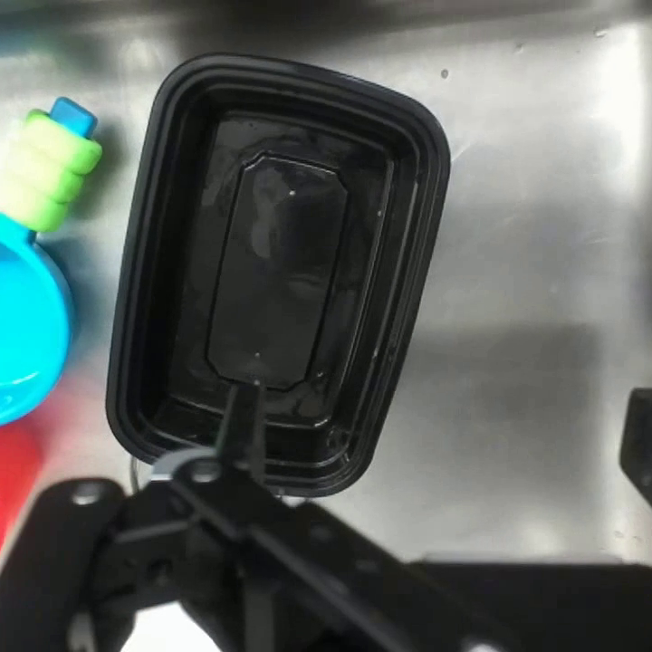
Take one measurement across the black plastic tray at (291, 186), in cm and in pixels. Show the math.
True span ≈ 15.7 cm
Edges: (126, 240), (417, 306)
Span in the image = sqrt((417 - 126)^2 + (306 - 240)^2) = 298 px
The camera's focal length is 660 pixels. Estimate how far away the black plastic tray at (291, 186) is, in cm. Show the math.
Depth = focal length * true span / span in the image = 660 * 15.7 / 298 = 34.8 cm
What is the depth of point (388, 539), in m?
0.444
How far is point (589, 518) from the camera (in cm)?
43.5
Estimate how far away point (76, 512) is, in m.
0.102
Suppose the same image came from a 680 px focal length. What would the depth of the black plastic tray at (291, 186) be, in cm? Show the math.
Depth = focal length * true span / span in the image = 680 * 15.7 / 298 = 35.8 cm
